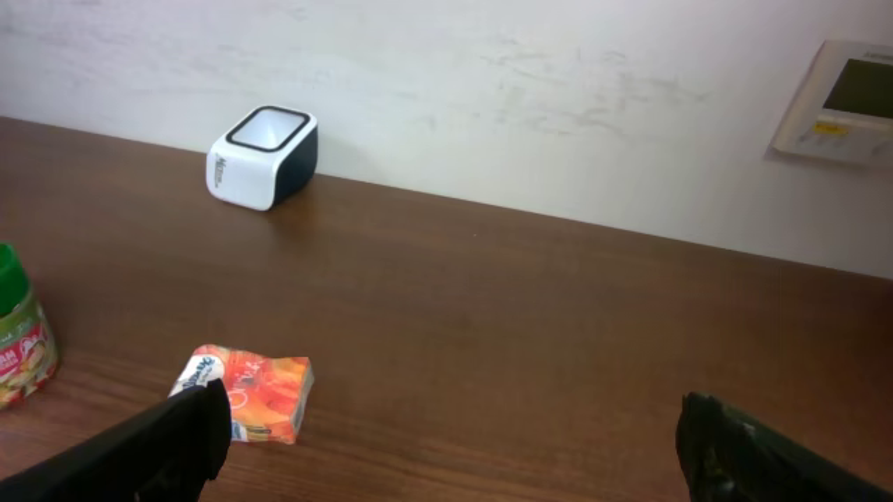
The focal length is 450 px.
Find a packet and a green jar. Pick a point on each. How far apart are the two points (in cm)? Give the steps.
Packet: at (268, 382), depth ≈ 27.5 cm
Green jar: at (29, 356), depth ≈ 26.7 cm
Offset in the image plane ≈ 14.0 cm
Depth offset = 27.5 - 26.7 = 0.8 cm
Straight-line distance = sqrt(offset in the image plane^2 + depth offset^2) = sqrt(14.0^2 + 0.8^2) = 14.0 cm
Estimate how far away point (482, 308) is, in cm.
41.7
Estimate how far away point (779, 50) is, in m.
0.500
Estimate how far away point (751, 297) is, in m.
0.506
